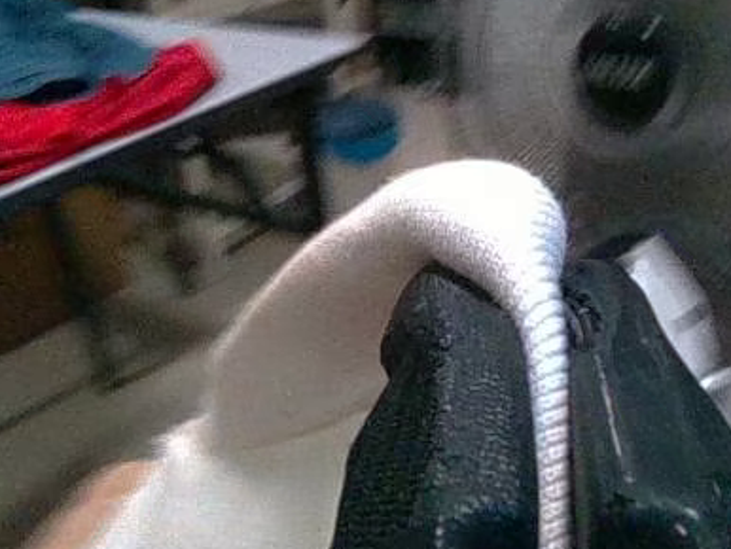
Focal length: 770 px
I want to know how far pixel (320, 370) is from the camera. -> roughly 11.9 cm
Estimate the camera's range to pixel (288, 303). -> roughly 11.2 cm
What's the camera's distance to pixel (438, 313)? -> roughly 7.3 cm
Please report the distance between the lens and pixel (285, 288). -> roughly 11.1 cm
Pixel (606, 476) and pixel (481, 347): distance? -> roughly 1.7 cm
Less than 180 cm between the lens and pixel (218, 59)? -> yes
